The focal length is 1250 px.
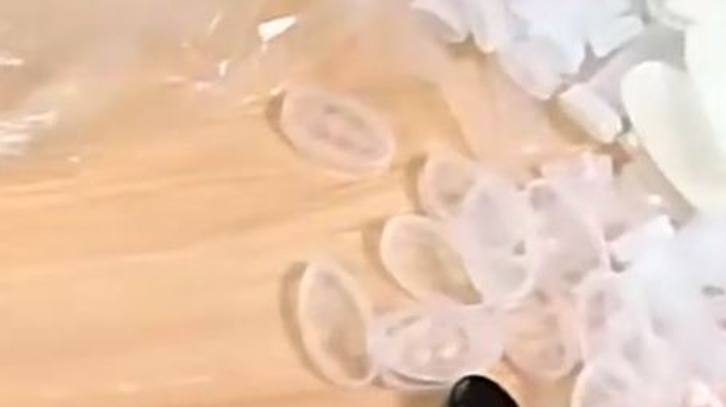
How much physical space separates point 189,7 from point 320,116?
0.050m

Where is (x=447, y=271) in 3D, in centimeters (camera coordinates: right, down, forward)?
(2.2, 1.8, 33.9)

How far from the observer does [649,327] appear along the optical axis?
0.327 m

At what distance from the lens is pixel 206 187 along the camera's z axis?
1.103ft

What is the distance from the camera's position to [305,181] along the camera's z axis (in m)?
0.340

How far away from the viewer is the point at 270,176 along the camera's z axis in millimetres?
339

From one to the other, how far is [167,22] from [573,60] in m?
0.113

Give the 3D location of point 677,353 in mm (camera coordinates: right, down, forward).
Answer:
(77, 37, 327)

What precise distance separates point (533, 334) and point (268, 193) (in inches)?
3.06

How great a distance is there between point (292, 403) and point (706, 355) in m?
0.104

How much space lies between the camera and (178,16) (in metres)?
0.313

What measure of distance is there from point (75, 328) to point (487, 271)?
0.108m

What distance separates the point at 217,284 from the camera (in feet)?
1.079

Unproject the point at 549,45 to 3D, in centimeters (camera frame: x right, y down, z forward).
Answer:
(4.9, -4.3, 34.8)

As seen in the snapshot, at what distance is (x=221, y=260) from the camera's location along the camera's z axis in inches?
13.02

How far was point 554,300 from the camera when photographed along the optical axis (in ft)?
1.096

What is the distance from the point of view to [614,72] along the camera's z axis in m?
0.350

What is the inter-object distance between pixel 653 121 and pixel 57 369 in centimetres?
16.7
